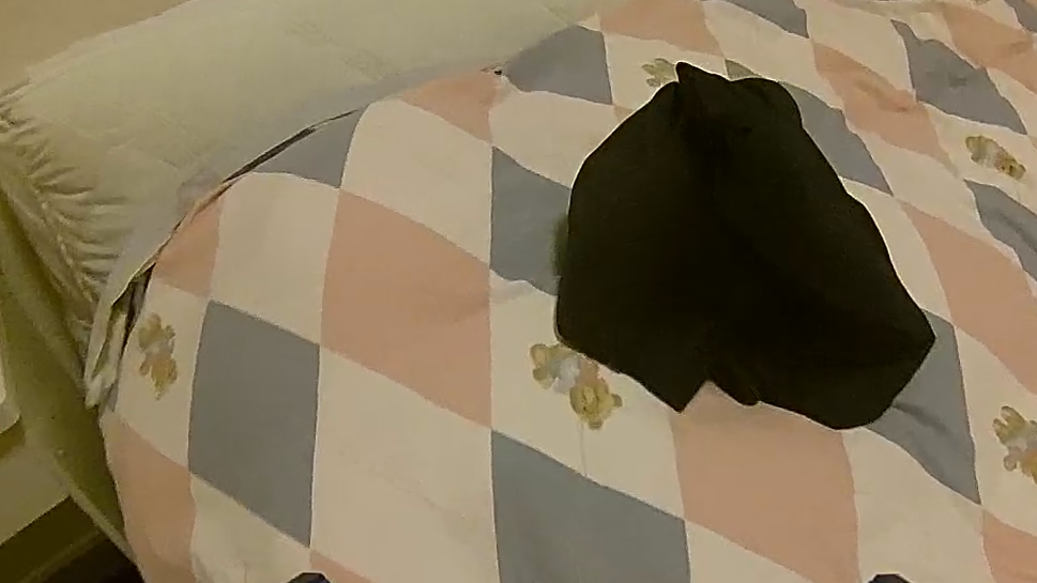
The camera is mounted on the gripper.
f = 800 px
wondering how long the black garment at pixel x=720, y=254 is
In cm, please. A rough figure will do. Roughly 28 centimetres at its longest.
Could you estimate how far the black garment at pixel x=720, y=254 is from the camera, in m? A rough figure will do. It's about 0.50 metres away.
